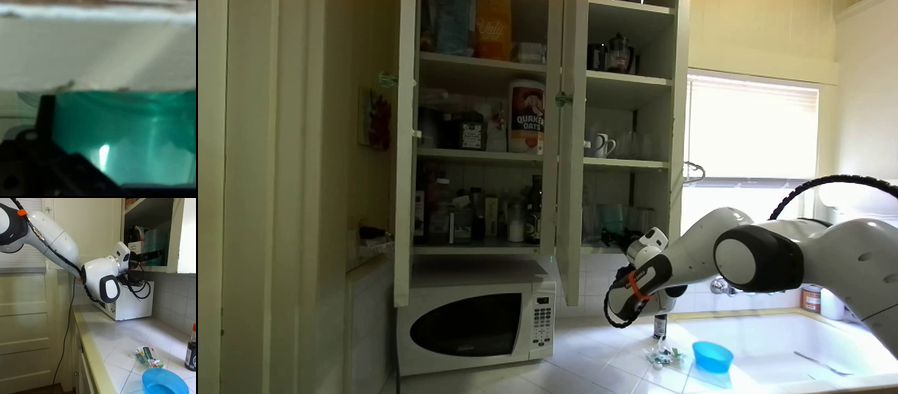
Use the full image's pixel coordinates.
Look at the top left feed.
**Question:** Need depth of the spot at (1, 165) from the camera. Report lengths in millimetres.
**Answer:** The spot at (1, 165) sits about 111 millimetres away.

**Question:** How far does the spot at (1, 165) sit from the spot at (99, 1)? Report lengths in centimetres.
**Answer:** 6.6 centimetres

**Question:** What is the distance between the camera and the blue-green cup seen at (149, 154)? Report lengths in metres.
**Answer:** Approximately 0.135 metres.

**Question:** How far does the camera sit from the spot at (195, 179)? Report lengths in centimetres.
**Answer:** Maybe 14.7 centimetres.

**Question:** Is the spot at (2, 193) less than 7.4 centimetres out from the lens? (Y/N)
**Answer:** N

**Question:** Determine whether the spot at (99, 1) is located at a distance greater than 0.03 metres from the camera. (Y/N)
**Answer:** Y

